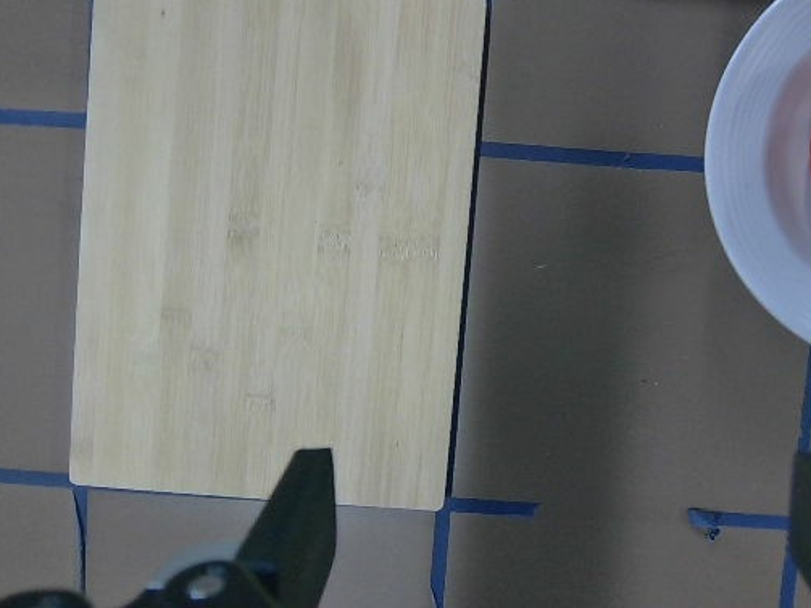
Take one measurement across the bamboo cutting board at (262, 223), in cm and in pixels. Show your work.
Actual span ≈ 24.6 cm
Edge pixels: (83, 211), (470, 237)
Span in pixels = √((470 - 83)² + (237 - 211)²) = 388 px
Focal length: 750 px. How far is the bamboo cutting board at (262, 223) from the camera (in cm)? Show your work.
Distance = focal length × actual span / span in pixels = 750 × 24.6 / 388 = 47.6 cm
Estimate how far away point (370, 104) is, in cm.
47.4
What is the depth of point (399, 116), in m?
0.474
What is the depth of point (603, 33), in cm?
48.0
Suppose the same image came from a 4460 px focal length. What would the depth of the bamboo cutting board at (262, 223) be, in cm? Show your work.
Distance = focal length × actual span / span in pixels = 4460 × 24.6 / 388 = 282.8 cm
